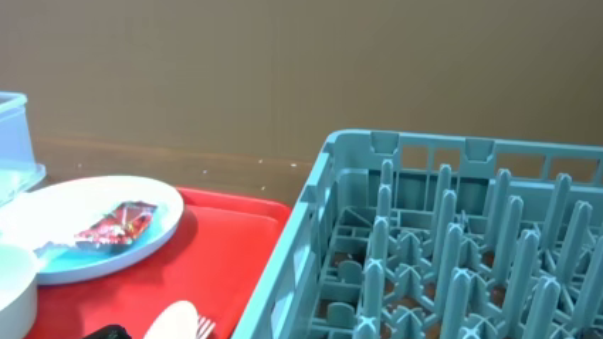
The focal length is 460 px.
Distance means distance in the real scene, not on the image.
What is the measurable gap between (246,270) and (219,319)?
0.066 m

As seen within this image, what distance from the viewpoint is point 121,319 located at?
14.52 inches

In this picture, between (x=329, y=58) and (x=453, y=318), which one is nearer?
(x=453, y=318)

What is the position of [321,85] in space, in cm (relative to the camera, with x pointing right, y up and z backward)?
(2.7, 10.8, -59.8)

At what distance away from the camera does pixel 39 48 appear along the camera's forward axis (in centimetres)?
68.9

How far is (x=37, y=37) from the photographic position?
2.238ft

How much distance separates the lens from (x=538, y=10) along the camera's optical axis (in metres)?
0.495

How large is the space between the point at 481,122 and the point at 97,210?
45.4 centimetres

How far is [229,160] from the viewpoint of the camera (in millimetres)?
654

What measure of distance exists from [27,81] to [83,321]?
481 mm

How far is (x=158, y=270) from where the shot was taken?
425mm

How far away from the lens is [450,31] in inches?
20.86

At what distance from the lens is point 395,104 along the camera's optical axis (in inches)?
22.89

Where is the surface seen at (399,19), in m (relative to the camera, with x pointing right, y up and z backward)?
(0.117, 0.179, -0.541)

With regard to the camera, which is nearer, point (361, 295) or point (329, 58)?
point (361, 295)

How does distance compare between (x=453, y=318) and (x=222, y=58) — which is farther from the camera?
(x=222, y=58)

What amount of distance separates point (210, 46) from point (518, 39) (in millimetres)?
383

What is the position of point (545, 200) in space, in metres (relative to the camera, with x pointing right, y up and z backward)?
(0.235, -0.030, -0.419)

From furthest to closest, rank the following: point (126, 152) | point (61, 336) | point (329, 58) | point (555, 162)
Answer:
point (126, 152) → point (329, 58) → point (555, 162) → point (61, 336)

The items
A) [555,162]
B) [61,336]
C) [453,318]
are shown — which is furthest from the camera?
[555,162]

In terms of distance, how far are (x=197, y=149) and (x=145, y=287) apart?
1.012ft

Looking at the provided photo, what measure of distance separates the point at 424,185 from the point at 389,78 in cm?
16.7

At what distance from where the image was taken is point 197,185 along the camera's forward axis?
587 mm
